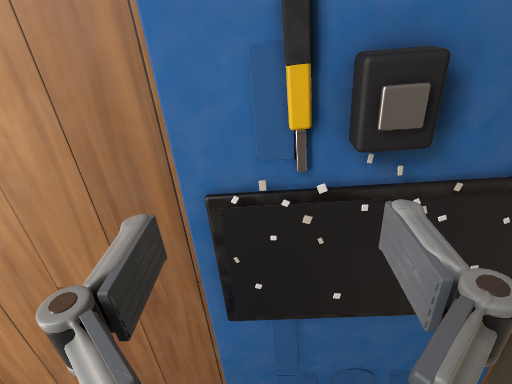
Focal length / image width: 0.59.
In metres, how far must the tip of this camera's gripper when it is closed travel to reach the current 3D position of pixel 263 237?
0.328

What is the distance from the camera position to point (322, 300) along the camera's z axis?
0.524 metres

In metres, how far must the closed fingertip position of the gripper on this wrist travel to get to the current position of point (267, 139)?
0.274

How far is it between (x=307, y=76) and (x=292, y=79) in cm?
1.7

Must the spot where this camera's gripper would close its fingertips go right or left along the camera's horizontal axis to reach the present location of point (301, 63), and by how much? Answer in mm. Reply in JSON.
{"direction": "right", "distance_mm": 45}

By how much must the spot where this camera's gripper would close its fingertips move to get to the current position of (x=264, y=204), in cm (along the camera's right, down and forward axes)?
(0.6, 0.1, 29.8)

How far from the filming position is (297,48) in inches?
13.05

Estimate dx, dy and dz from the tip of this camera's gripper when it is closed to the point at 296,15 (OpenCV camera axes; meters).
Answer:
(0.036, -0.199, 0.181)

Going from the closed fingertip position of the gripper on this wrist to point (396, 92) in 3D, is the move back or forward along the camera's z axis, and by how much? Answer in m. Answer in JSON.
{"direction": "forward", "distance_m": 0.187}

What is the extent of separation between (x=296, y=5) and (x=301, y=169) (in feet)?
0.617

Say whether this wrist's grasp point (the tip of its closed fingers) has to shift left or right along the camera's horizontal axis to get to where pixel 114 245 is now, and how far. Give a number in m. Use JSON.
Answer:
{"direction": "left", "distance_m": 0.059}

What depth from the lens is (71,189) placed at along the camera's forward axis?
453 millimetres

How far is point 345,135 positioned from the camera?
0.393m

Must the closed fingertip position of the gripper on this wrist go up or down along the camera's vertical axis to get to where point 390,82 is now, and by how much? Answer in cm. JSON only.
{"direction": "up", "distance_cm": 13.3}

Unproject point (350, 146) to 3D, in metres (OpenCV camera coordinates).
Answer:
(0.124, -0.060, 0.401)

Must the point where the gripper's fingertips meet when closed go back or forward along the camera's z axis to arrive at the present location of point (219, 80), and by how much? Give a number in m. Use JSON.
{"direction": "forward", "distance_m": 0.228}

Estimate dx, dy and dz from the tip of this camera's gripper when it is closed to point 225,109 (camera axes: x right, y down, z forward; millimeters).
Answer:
(-44, -119, 245)

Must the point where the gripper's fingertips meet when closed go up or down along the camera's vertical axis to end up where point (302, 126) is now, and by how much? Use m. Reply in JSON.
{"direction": "up", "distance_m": 0.097}

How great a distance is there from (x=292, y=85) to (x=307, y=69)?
0.077 feet

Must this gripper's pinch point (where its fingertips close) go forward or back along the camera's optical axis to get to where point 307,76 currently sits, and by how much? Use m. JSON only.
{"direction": "forward", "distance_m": 0.211}
